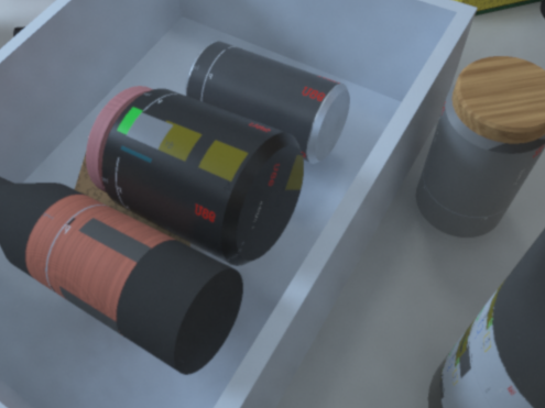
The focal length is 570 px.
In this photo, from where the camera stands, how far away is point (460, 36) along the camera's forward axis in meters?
0.411

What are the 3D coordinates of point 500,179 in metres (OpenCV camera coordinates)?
(0.148, -0.016, 0.383)

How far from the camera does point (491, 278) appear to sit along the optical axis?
0.445 meters

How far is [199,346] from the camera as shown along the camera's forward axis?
1.001 ft

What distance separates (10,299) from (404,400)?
30.3 cm

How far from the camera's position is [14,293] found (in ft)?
1.464

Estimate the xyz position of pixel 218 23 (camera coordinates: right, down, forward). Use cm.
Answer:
(-5.6, -18.8, 57.7)

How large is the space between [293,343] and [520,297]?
5.84 inches

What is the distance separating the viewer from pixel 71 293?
316 millimetres

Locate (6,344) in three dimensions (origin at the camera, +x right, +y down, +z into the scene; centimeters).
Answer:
(-20.1, 10.6, 42.6)

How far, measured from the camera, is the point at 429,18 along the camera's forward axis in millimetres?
437

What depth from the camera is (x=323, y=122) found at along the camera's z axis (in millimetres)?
416

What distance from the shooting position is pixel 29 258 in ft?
1.076

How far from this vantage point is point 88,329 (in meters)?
0.430
